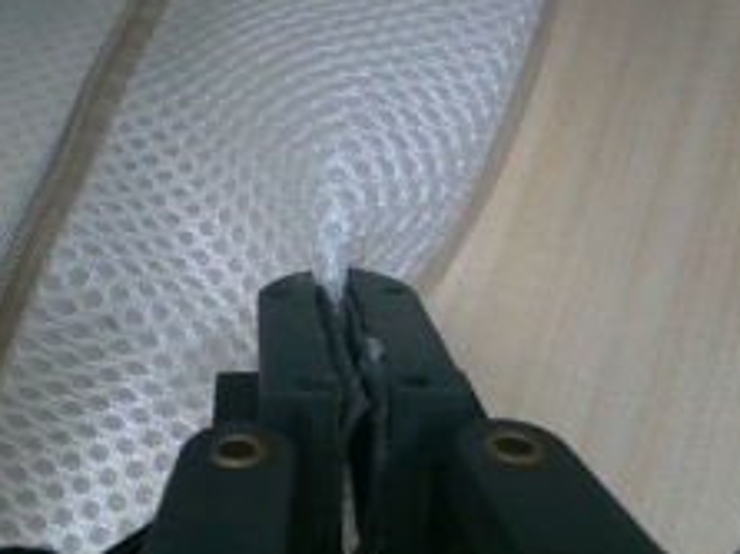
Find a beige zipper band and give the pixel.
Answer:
(51, 220)

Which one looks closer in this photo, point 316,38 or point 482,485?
point 482,485

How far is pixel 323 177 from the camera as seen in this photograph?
10.8cm

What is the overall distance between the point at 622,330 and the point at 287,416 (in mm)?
70

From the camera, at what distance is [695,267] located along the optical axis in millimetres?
129

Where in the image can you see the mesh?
(300, 101)

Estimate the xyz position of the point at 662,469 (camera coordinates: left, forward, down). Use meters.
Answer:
(-0.043, 0.114, 0.029)

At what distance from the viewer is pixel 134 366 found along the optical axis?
0.097 metres

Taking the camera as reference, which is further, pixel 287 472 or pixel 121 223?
pixel 121 223

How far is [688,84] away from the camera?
146 mm

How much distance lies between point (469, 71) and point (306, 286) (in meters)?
0.050

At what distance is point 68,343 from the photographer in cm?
9.9

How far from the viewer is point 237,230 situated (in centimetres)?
10.7

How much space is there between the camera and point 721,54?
0.149m

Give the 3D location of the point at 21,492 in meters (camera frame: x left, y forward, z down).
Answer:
(0.047, 0.091, 0.029)

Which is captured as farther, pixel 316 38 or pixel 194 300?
pixel 316 38

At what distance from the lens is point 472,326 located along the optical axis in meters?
0.123

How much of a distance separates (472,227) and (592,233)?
0.085 feet
